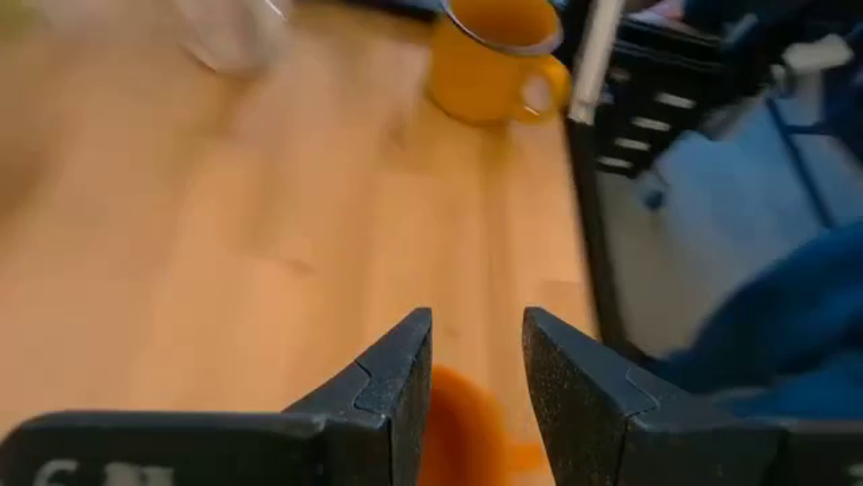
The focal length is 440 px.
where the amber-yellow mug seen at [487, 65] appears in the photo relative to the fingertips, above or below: Above
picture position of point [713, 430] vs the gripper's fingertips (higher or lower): Lower
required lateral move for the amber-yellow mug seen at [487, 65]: Right
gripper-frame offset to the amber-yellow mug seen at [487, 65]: 33 mm right, 75 mm up, 309 mm forward
